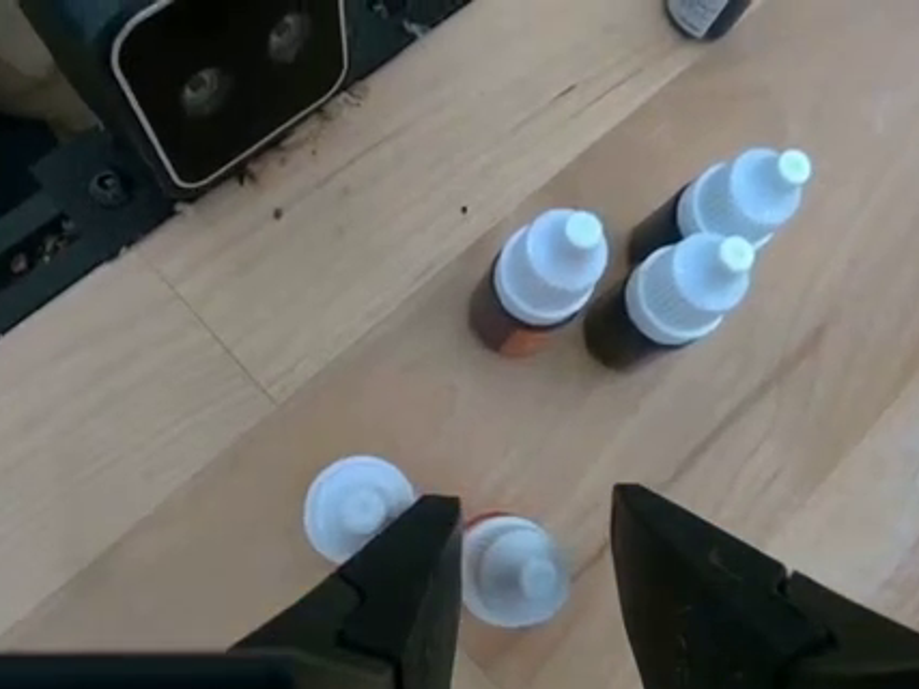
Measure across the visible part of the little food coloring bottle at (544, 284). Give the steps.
True size ≈ 1.8 cm
Opposite edges: (504, 244), (575, 316)
Apparent size = √((575 - 504)² + (316 - 244)²) = 101 px
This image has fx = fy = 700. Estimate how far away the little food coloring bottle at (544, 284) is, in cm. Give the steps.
Depth = focal length · true size / apparent size = 700 · 1.8 / 101 = 12.5 cm
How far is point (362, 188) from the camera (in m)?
0.153
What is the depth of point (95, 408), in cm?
13.5
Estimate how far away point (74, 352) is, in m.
0.136
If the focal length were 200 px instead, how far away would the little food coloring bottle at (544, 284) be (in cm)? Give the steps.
Depth = focal length · true size / apparent size = 200 · 1.8 / 101 = 3.6 cm
